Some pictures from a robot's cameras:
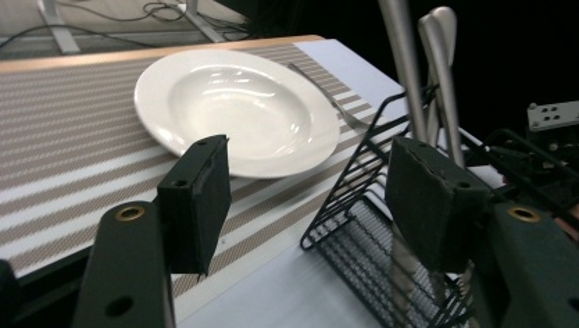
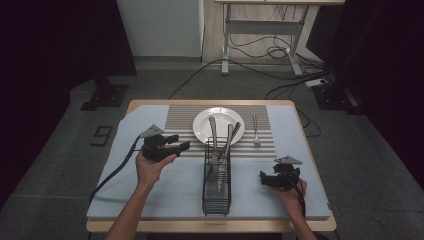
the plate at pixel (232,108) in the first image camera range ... 34.9 centimetres
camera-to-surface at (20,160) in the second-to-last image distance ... 23.5 centimetres
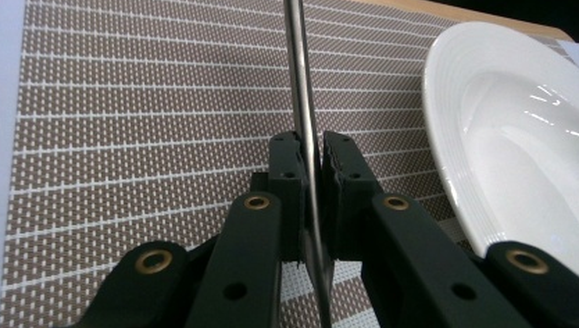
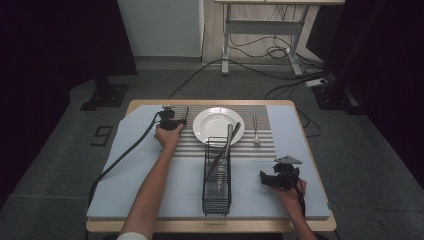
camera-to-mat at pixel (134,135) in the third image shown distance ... 10.5 centimetres
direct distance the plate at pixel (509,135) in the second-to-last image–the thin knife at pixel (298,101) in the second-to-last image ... 15.8 centimetres
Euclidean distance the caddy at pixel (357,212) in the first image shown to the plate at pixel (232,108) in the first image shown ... 18.2 centimetres
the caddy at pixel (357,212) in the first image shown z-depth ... 29.9 centimetres
